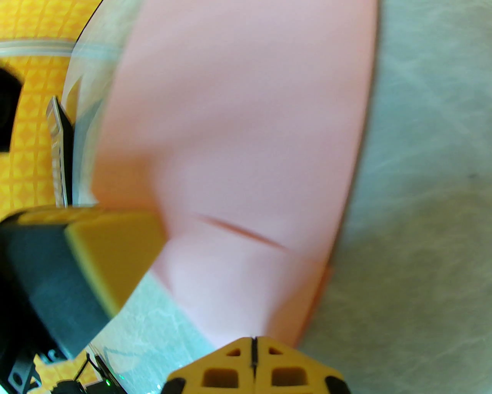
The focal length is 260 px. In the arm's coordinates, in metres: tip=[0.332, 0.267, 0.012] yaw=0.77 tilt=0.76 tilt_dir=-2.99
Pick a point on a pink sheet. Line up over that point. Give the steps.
Pink sheet: at (233, 125)
Spot straight below the gripper: (267, 332)
Gap right in the picture ≈ -0.013 m
Gap up in the picture ≈ 0.082 m
Picture right, in the arm's axes = (cos(yaw), sin(yaw)) = (cos(0.77), sin(0.77)) = (0.718, 0.696)
Picture up, in the arm's axes = (-sin(yaw), cos(yaw)) = (-0.696, 0.718)
Move = gap right × picture right + gap up × picture up = -0.013 × (0.718, 0.696) + 0.082 × (-0.696, 0.718) = (-0.066, 0.050) m
Goal = tip + move = (0.332, 0.267) + (-0.066, 0.050) = (0.266, 0.317) m
Length of the move = √((-0.066)² + 0.050²) = 0.083 m
Already lined up (within 0.02 m)? 0.083 ≥ 0.02, so no
